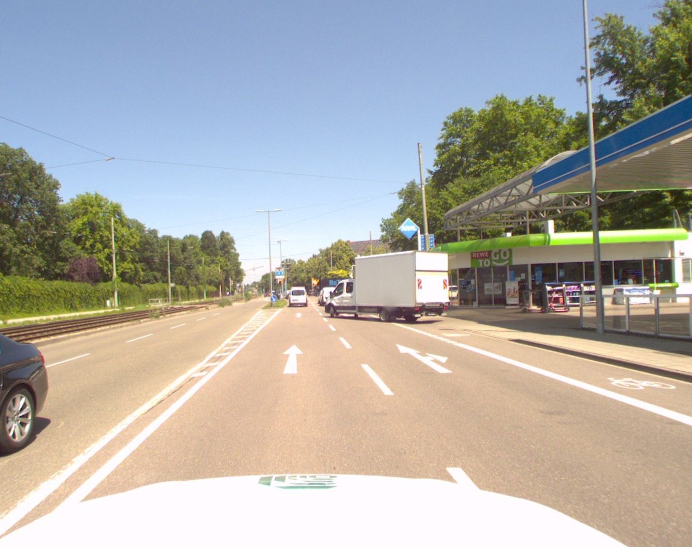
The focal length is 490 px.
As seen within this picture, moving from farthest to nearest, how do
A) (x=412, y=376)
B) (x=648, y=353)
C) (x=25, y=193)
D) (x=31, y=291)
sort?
(x=25, y=193) > (x=31, y=291) > (x=648, y=353) > (x=412, y=376)

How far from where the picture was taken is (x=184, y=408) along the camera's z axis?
243 inches

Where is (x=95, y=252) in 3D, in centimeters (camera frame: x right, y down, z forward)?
(-3296, -271, 6030)

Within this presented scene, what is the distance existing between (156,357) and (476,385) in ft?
24.9

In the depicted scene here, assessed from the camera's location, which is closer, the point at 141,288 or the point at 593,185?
the point at 593,185

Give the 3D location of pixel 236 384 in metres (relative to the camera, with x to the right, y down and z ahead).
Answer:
(-1.87, 1.83, 7.95)

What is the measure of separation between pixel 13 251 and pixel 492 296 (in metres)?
40.6

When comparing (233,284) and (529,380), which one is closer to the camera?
(529,380)

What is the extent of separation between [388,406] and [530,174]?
15.8 meters

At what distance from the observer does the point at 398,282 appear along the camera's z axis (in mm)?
23603

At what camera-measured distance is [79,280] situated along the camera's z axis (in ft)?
155

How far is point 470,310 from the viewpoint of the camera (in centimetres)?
2862

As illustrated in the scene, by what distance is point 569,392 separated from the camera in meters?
7.53

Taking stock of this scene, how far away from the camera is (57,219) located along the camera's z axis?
48.9 meters

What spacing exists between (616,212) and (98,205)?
190 feet

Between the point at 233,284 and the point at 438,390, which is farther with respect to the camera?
the point at 233,284

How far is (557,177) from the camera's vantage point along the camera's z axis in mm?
17512

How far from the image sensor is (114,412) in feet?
19.5

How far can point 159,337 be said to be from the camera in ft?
56.2

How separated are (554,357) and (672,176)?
9852 millimetres

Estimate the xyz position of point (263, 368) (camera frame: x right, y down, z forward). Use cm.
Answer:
(-173, 190, 966)

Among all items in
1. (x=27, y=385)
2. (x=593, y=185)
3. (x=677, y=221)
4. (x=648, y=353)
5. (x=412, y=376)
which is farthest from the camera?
(x=677, y=221)

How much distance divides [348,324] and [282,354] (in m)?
11.2
